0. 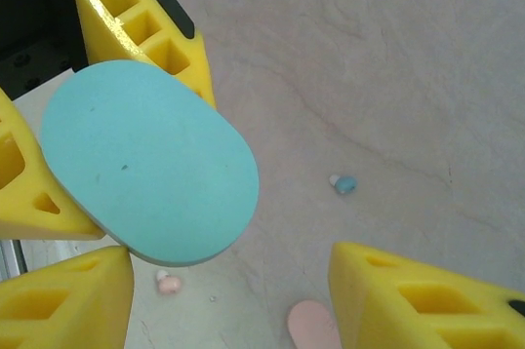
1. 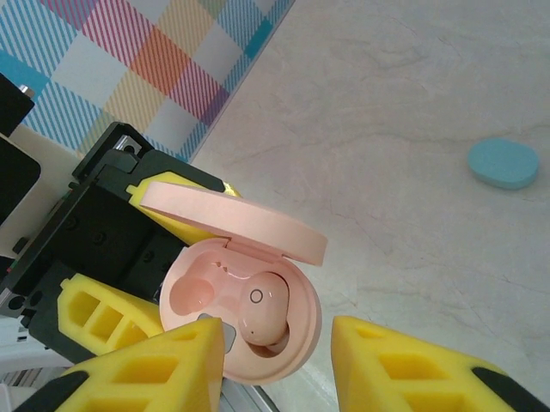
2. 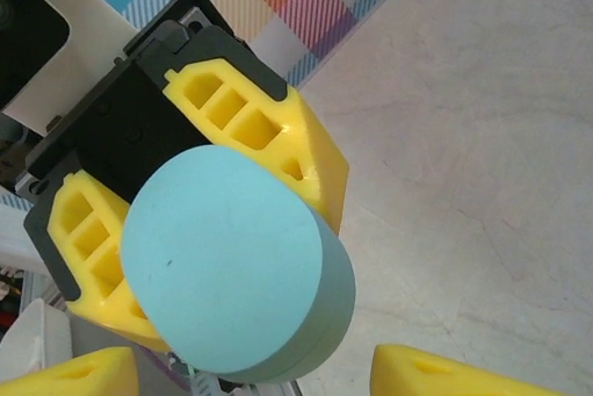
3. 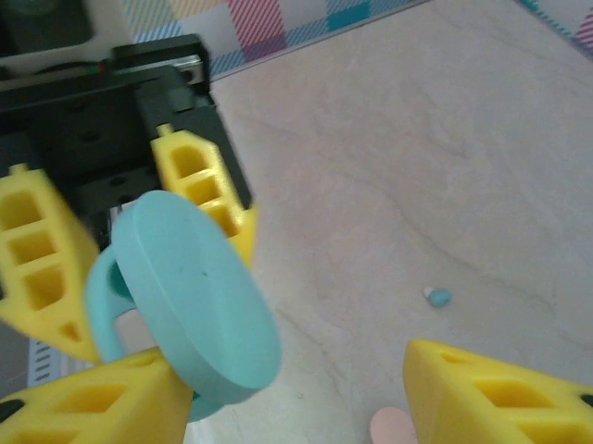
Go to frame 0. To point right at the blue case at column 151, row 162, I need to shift 1.9 cm left and 2.3 cm up.
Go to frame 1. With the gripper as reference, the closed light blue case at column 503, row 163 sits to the right.
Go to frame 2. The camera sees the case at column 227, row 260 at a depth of 8.8 cm.
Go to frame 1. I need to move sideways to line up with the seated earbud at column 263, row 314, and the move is 0.4 cm left.
